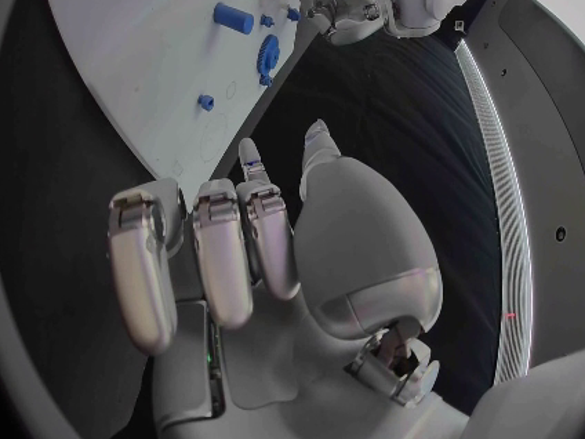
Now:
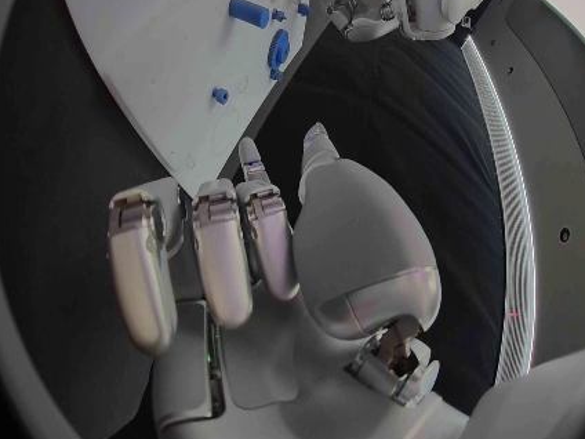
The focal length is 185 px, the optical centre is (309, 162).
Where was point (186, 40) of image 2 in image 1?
[170, 48]
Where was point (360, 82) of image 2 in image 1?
[353, 87]
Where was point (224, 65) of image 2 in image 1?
[210, 72]
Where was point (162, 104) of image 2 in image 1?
[146, 111]
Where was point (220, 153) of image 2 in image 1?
[208, 160]
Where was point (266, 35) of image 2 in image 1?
[255, 40]
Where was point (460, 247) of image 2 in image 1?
[455, 250]
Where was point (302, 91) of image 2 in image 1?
[295, 97]
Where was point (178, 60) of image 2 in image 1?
[162, 67]
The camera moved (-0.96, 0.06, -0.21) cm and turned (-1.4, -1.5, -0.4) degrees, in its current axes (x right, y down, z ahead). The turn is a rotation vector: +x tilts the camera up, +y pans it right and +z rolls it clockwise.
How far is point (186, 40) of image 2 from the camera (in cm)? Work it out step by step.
Same point in image 1: (170, 48)
Lens distortion: too large to triangulate
Estimated depth: about 11.2 cm
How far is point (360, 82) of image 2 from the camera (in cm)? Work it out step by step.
Same point in image 1: (353, 87)
Lens distortion: too large to triangulate
Estimated depth: about 101.3 cm
